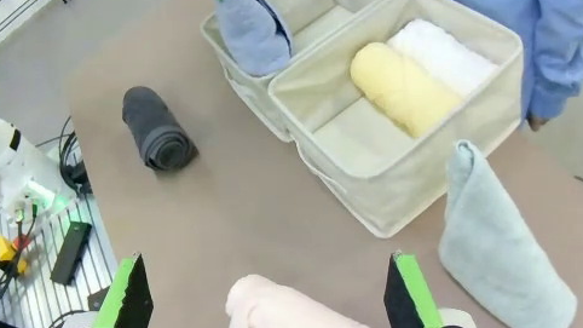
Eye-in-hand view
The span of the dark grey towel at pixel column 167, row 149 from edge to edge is 7.7 cm.
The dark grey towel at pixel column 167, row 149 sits 69.5 cm from the camera.
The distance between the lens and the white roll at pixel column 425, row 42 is 59.4 cm.
